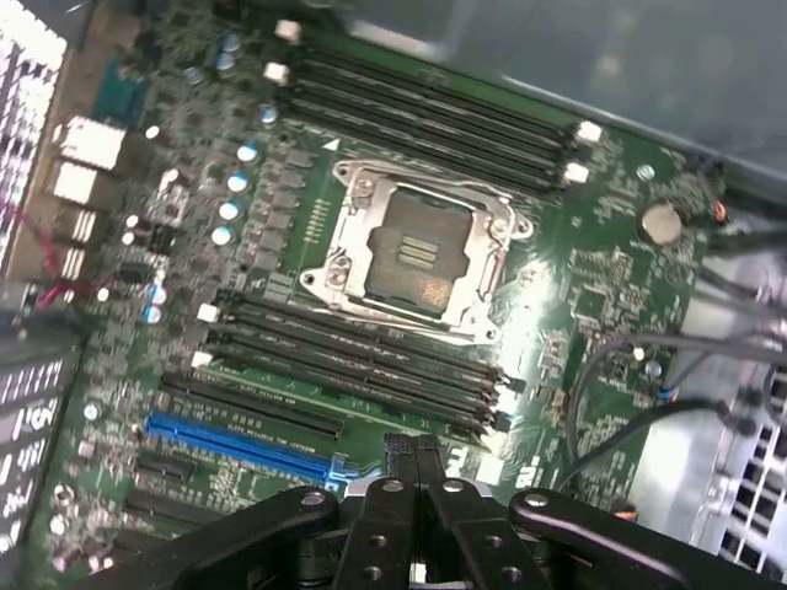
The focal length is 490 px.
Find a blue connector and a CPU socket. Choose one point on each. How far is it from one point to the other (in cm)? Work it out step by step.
Blue connector: at (189, 433), depth ≈ 22.7 cm
CPU socket: at (419, 245), depth ≈ 23.8 cm
Gap across the image ≈ 14.1 cm
Depth gap = 23.8 − 22.7 = 1.1 cm
Straight-line distance = √(gap across the image² + depth gap²) = √(14.1² + 1.1²) = 14.1 cm
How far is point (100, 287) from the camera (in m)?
0.233
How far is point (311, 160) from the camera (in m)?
0.236
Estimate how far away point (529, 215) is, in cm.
24.3
